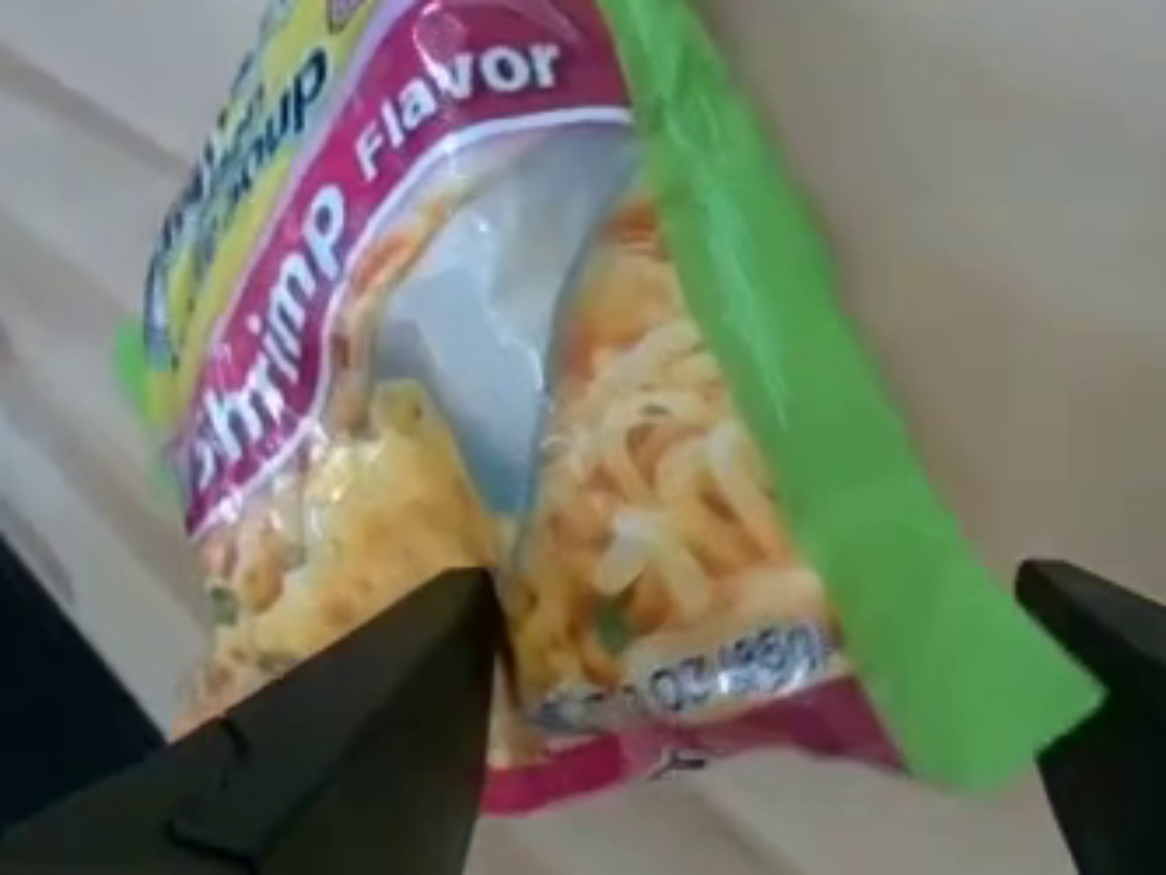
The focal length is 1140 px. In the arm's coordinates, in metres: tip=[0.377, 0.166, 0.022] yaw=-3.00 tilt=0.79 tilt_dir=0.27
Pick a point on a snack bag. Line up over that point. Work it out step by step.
Snack bag: pixel (446, 400)
Going straight down, the gripper lands at: (781, 628)
Offset right in the picture ≈ -0.023 m
Offset up in the picture ≈ 0.022 m
Picture right, in the arm's axes = (cos(yaw), sin(yaw)) = (cos(-3.00), sin(-3.00)) = (-0.990, -0.141)
Picture up, in the arm's axes = (-sin(yaw), cos(yaw)) = (0.141, -0.990)
Move = offset right * picture right + offset up * picture up = -0.023 * (-0.990, -0.141) + 0.022 * (0.141, -0.990) = (0.026, -0.019) m
Target = tip + move = (0.377, 0.166) + (0.026, -0.019) = (0.403, 0.147) m
Length of the move = sqrt(0.026^2 + (-0.019)^2) = 0.032 m
Lined up already (within 0.02 m)? 0.032 >= 0.02, so no
